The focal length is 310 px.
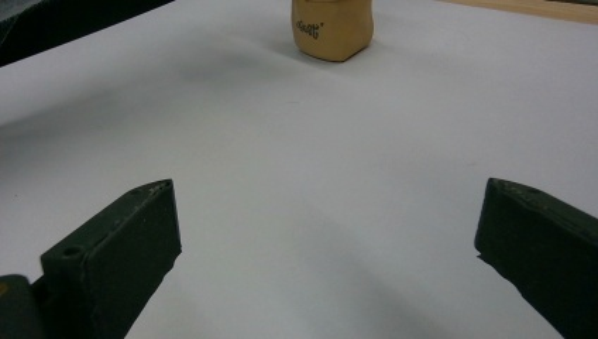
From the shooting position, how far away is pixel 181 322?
151mm

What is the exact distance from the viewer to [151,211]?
0.251ft

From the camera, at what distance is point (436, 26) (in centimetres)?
32.7

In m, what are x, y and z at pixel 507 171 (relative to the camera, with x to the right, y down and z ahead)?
(0.124, 0.001, 0.180)

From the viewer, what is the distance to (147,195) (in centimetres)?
7.8

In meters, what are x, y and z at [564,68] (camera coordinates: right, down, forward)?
(0.209, -0.079, 0.239)

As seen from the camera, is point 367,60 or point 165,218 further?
point 367,60

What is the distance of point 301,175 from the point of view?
0.207 meters

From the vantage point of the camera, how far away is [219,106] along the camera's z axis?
28.7 centimetres

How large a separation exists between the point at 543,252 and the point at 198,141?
23.4 cm

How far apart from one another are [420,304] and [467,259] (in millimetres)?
34

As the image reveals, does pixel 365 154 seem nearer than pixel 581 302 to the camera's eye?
No

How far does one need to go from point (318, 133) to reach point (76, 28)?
567mm

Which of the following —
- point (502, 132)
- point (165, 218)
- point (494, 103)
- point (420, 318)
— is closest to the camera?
point (165, 218)

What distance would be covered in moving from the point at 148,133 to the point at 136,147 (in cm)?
1.9

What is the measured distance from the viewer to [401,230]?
0.544 ft

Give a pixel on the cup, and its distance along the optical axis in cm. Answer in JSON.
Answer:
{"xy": [332, 27], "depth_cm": 28.0}

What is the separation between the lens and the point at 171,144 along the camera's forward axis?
257mm
